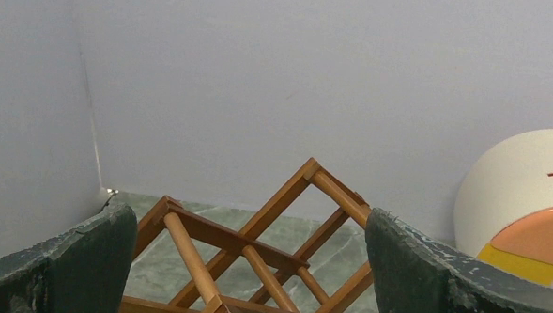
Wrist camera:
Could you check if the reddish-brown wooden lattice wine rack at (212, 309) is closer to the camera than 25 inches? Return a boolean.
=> true
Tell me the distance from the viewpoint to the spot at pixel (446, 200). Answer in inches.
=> 25.5 inches
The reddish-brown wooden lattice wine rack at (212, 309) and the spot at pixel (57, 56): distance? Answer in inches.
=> 17.4 inches
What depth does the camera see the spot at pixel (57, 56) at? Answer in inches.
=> 21.3 inches
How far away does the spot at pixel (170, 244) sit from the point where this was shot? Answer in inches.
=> 24.2 inches
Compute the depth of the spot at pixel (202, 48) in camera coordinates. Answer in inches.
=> 22.6 inches
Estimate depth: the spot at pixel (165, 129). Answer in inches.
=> 25.5 inches
